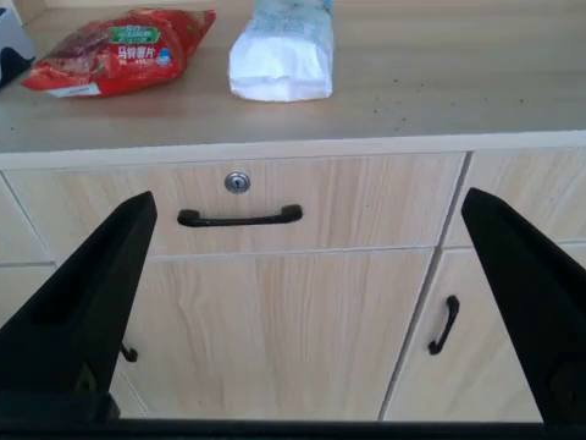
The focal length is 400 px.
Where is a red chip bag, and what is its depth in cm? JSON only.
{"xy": [126, 54], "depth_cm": 39.0}
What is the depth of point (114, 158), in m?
0.35
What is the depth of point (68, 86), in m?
0.40
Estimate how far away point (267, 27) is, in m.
0.37
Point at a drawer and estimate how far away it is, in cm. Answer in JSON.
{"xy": [372, 201], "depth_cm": 39.7}
